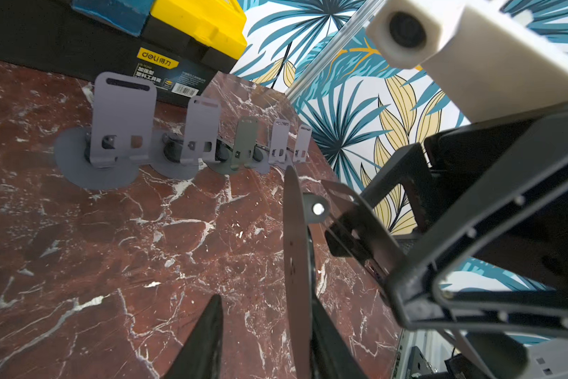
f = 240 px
Query: Still short of the yellow label at (146, 55) after the jaws advance 45 centimetres straight ahead? Reply YES or NO.
Result: NO
Query: Need to align with the yellow label at (146, 55): what's my horizontal and vertical correction?
Result: Left: 15.6 centimetres and up: 6.9 centimetres
